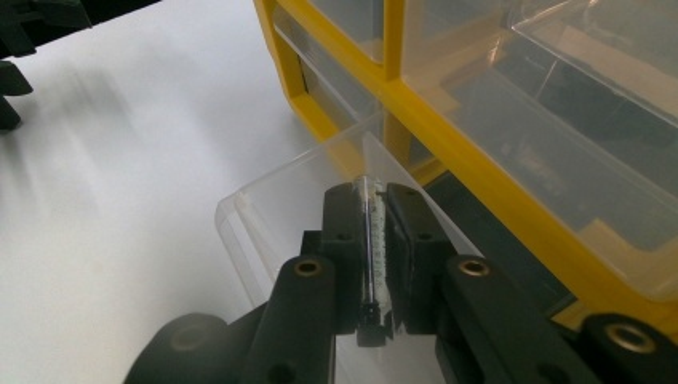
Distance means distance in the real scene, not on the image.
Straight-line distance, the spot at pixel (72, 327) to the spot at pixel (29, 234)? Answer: 98 millimeters
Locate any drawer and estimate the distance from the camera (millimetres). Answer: (275, 210), 163 millimeters
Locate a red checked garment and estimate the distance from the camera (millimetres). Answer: Red checked garment not visible
